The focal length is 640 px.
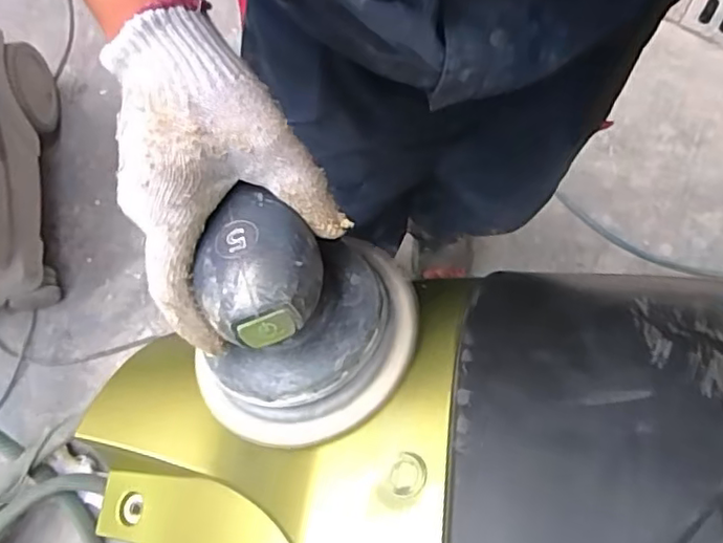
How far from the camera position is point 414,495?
1.164 ft

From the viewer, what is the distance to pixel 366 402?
1.274 feet

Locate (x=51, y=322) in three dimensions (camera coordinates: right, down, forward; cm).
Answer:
(-68.3, 11.2, 141.8)

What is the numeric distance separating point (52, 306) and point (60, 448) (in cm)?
32.0

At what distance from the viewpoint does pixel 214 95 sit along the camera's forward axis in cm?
33.0

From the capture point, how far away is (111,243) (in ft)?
4.85

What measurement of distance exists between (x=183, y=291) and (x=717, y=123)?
150.5 cm

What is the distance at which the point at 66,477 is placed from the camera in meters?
1.30

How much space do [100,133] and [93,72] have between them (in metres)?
0.16

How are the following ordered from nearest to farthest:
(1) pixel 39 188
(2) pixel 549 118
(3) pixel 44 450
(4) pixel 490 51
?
1. (4) pixel 490 51
2. (2) pixel 549 118
3. (3) pixel 44 450
4. (1) pixel 39 188

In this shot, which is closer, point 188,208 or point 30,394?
point 188,208

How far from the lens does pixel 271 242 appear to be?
1.091ft

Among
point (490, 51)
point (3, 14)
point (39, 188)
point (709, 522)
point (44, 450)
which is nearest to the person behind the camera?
point (709, 522)

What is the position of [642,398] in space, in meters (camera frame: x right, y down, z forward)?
(0.154, 0.070, 0.352)

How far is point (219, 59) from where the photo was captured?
0.34 m

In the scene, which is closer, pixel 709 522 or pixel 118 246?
pixel 709 522

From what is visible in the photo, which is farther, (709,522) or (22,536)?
(22,536)

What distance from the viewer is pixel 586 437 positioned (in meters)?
0.34

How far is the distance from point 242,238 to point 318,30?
238mm

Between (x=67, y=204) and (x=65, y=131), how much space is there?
0.20 m

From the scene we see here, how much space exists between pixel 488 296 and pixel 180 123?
23.0cm

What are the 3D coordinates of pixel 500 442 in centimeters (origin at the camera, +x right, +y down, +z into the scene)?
(7.6, 9.3, 35.1)

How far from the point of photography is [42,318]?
4.654ft
